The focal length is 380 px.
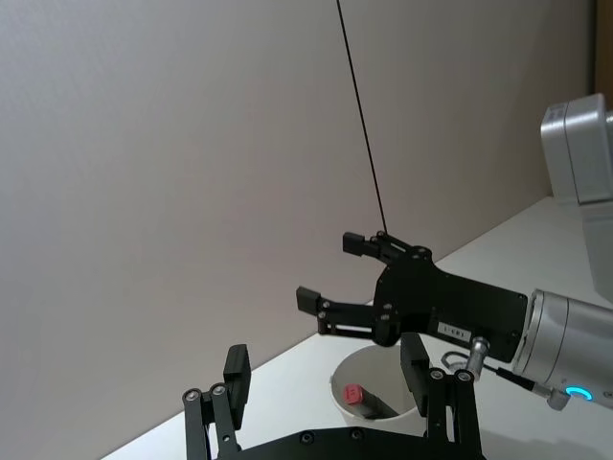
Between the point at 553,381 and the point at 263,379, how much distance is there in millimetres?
369

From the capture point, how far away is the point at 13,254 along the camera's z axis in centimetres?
37.0

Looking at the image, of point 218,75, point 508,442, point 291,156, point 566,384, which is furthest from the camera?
point 291,156

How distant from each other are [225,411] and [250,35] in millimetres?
410

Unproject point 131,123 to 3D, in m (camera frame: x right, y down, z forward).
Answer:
(-0.187, -0.107, 0.397)

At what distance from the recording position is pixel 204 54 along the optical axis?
1.368 feet

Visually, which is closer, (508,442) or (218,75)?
(508,442)

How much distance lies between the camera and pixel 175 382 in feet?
1.57

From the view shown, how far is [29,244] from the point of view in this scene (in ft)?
1.23

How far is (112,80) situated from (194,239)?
0.625 feet

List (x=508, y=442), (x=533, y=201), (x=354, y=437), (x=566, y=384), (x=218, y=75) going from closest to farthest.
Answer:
(x=354, y=437) < (x=566, y=384) < (x=508, y=442) < (x=218, y=75) < (x=533, y=201)

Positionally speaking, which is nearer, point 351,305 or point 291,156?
point 351,305

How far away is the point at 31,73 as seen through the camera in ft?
1.14

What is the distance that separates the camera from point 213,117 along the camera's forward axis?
1.431 feet

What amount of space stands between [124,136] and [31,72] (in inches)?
3.68

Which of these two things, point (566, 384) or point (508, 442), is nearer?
point (566, 384)

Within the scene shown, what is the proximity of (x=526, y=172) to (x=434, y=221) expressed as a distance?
0.855ft

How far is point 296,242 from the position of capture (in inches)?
20.64

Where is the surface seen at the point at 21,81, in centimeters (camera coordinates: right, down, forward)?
(-26.5, -13.2, 34.6)

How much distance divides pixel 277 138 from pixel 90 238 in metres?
0.24

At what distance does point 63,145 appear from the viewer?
372 millimetres

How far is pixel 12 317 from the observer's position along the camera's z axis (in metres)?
0.38

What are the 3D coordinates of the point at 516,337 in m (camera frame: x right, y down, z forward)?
(0.123, 0.067, 0.221)
